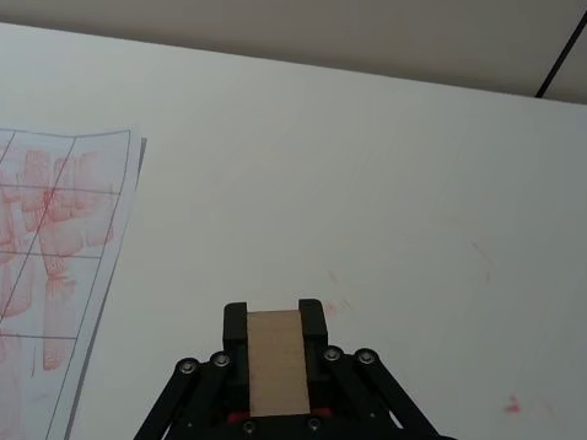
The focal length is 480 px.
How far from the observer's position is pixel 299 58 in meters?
0.347

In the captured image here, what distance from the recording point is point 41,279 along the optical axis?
0.684ft

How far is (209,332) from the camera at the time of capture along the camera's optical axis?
0.208m

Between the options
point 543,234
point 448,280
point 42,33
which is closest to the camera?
point 448,280

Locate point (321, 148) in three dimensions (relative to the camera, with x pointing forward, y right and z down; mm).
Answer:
(285, 16, -43)

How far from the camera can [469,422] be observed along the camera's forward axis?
0.667ft

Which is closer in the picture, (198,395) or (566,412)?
(198,395)

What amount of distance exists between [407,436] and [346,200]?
0.164m

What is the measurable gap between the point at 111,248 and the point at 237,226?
0.202 feet

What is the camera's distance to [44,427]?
0.572ft

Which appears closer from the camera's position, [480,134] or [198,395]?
[198,395]

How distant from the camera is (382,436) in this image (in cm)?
11.0

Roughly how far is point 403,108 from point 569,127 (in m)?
0.113

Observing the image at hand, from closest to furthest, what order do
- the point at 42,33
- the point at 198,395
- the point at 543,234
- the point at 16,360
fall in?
1. the point at 198,395
2. the point at 16,360
3. the point at 543,234
4. the point at 42,33

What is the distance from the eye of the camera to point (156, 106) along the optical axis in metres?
0.285

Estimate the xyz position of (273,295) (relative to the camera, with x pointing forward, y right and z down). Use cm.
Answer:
(22.4, -1.0, 3.4)

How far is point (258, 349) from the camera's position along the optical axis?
0.150 m

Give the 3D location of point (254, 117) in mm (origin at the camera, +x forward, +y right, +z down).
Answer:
(292, -24, -63)

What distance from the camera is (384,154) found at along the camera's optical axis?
290 millimetres

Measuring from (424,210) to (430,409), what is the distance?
4.16 inches

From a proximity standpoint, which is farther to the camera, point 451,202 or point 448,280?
point 451,202

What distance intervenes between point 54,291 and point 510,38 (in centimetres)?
32.6

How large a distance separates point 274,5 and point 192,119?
0.104 metres
